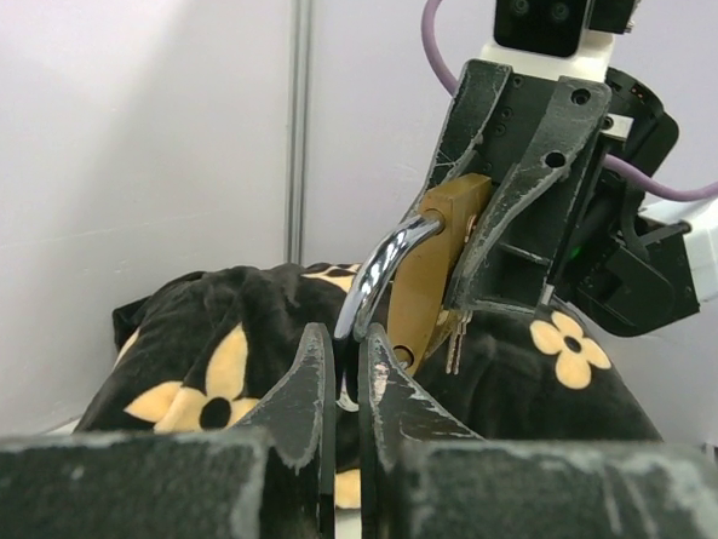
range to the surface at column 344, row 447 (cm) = 7.8
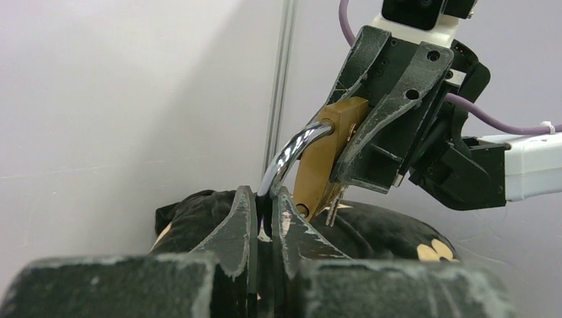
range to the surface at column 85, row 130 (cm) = 59.9
